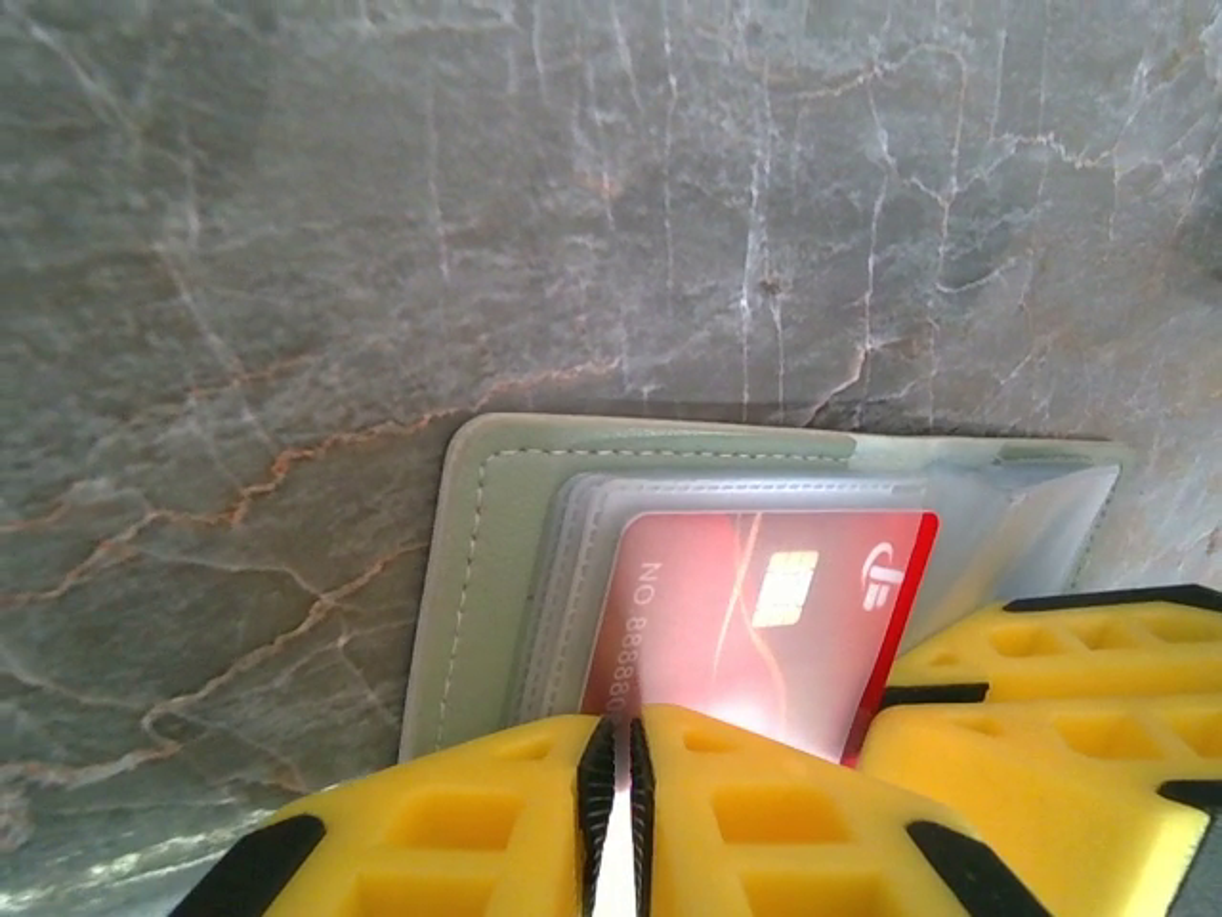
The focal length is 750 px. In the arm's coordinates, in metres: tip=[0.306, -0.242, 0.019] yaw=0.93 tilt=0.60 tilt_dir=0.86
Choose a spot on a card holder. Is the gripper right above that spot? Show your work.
Card holder: at (487, 574)
Where the gripper would land: (611, 738)
Offset right in the image ≈ -0.010 m
Offset up in the image ≈ 0.025 m
Image right, in the arm's axes = (cos(yaw), sin(yaw)) = (cos(0.93), sin(0.93)) = (0.598, 0.802)
Image up, in the arm's axes = (-sin(yaw), cos(yaw)) = (-0.802, 0.598)
Move = offset right * image right + offset up * image up = -0.010 * (0.598, 0.802) + 0.025 * (-0.802, 0.598) = (-0.026, 0.007) m
Goal = tip + move = (0.306, -0.242) + (-0.026, 0.007) = (0.280, -0.235) m
Length of the move = sqrt((-0.026)^2 + 0.007^2) = 0.027 m
Lined up (within 0.02 m)? 0.027 >= 0.02, so no
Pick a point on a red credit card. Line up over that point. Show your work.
Red credit card: at (726, 631)
Where the gripper would land: (611, 738)
Offset right in the image ≈ 0.017 m
Offset up in the image ≈ 0.010 m
Image right, in the arm's axes = (cos(yaw), sin(yaw)) = (cos(0.93), sin(0.93)) = (0.598, 0.802)
Image up, in the arm's axes = (-sin(yaw), cos(yaw)) = (-0.802, 0.598)
Move = offset right * image right + offset up * image up = 0.017 * (0.598, 0.802) + 0.010 * (-0.802, 0.598) = (0.002, 0.020) m
Goal = tip + move = (0.306, -0.242) + (0.002, 0.020) = (0.308, -0.222) m
Length of the move = sqrt(0.002^2 + 0.020^2) = 0.02010 m
Lined up before moving (within 0.02 m)? 0.02010 >= 0.02, so no
